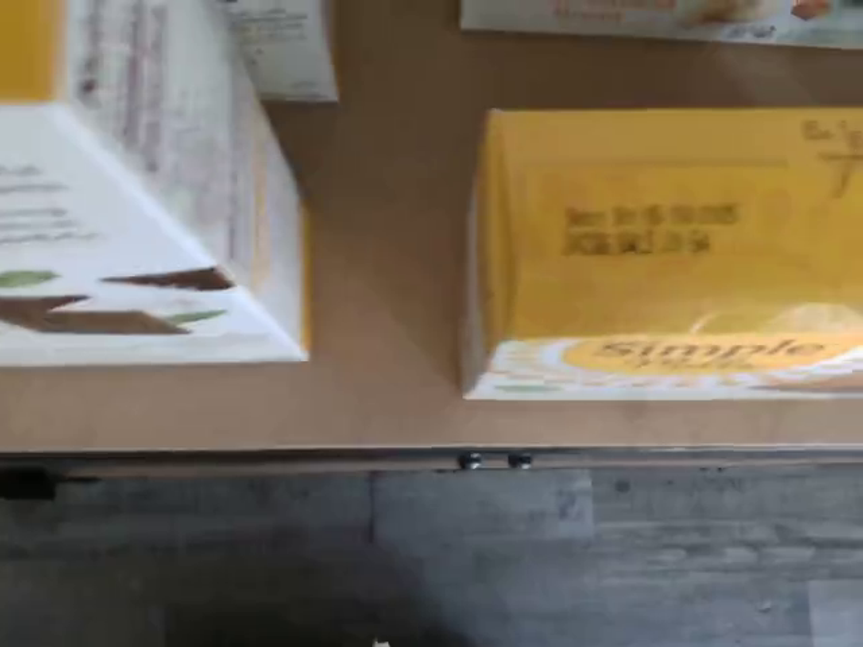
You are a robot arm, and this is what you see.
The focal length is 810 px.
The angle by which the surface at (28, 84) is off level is 16 degrees.
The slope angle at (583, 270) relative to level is 7 degrees.
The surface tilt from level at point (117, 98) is 87 degrees.
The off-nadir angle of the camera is 9 degrees.
